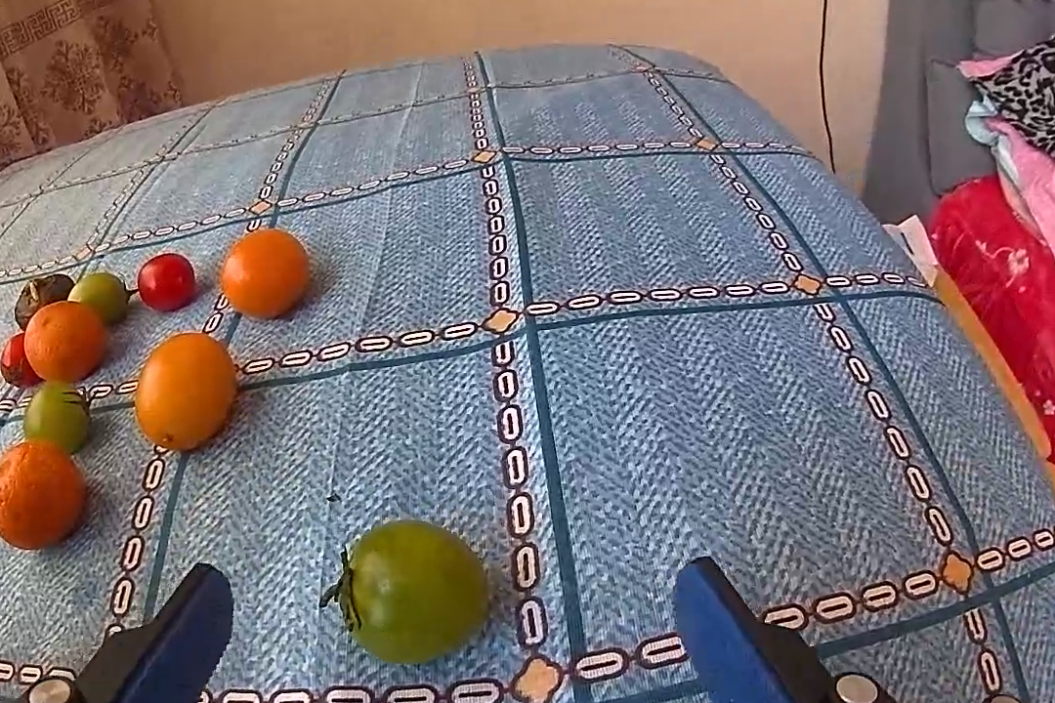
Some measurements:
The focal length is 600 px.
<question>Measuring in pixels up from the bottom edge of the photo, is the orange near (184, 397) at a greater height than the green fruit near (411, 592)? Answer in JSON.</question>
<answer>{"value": "yes"}</answer>
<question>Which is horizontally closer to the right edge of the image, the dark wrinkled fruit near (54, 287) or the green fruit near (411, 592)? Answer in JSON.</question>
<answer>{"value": "the green fruit"}</answer>
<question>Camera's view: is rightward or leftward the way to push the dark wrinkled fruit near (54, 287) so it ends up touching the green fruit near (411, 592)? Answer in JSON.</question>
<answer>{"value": "rightward"}</answer>
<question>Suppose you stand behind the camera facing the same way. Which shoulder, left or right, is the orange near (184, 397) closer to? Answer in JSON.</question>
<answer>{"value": "left"}</answer>
